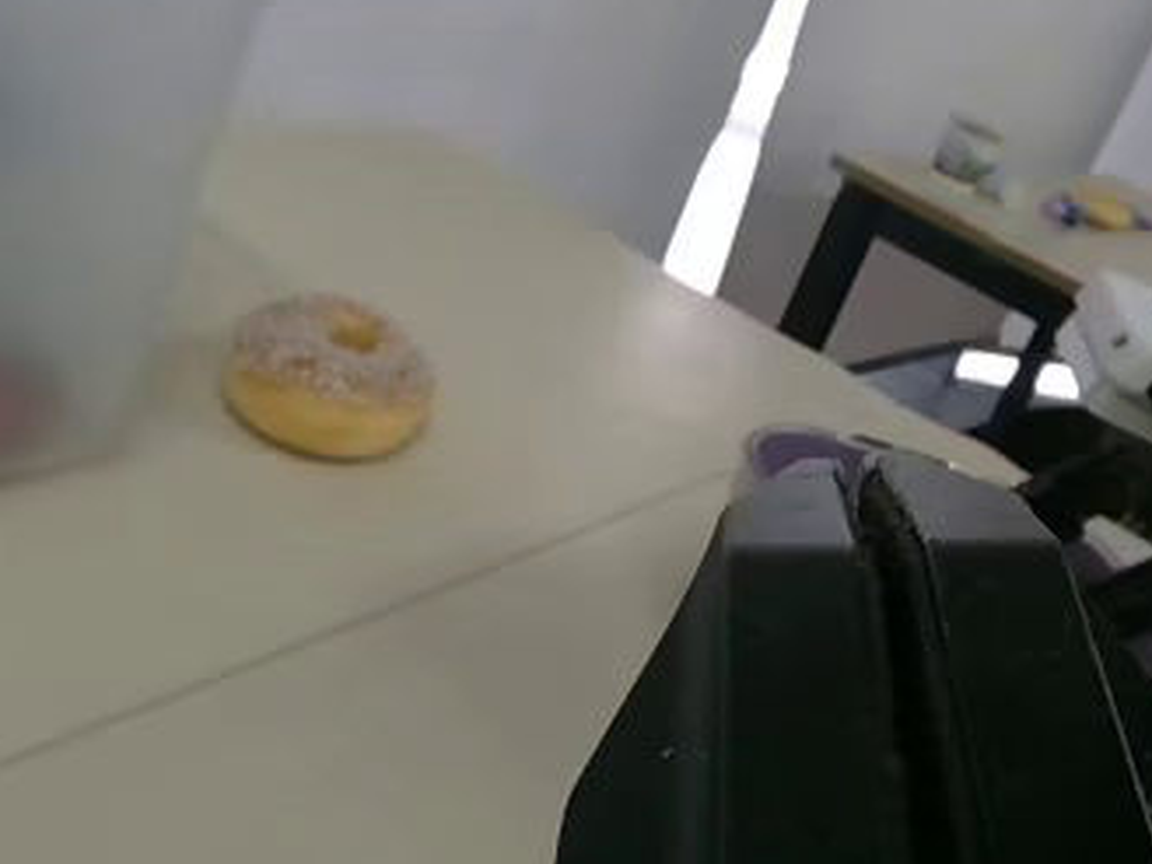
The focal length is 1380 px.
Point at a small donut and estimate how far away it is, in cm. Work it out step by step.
Pixel: (323, 379)
Edge pixels: (233, 353), (433, 403)
Size in pixels = √((433 - 233)² + (403 - 353)²) = 206 px
Physical size ≈ 7.4 cm
Depth = focal length · physical size / size in pixels = 1380 · 7.4 / 206 = 49.6 cm
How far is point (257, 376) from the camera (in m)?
0.485
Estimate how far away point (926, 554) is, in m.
0.074
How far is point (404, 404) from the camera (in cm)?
51.2
